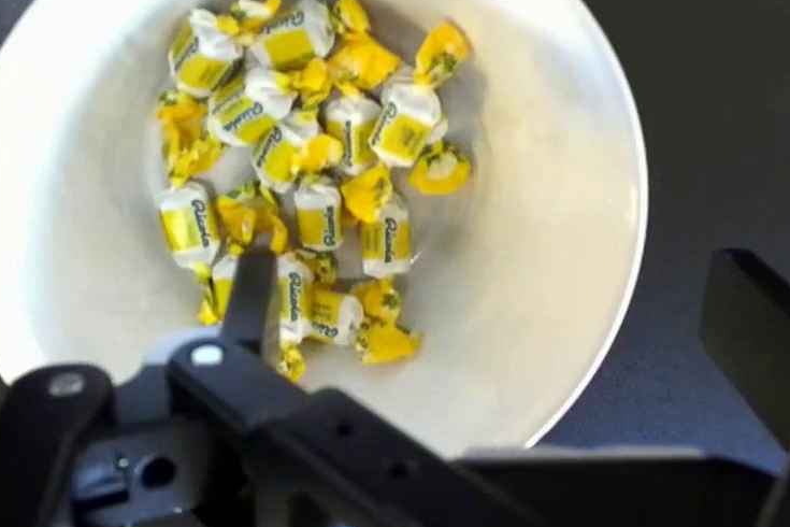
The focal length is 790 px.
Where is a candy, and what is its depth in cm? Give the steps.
Position in the image: (318, 213)
Edge pixels: (317, 183), (317, 251)
Apparent size = 251 - 183 = 68 px
Real size ≈ 2.2 cm
Distance from the camera = focal length · real size / apparent size = 790 · 2.2 / 68 = 25.6 cm
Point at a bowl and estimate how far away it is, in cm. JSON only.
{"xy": [537, 164], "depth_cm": 21.6}
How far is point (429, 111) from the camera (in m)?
0.21
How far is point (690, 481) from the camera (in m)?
0.09
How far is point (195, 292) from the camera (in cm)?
24.8
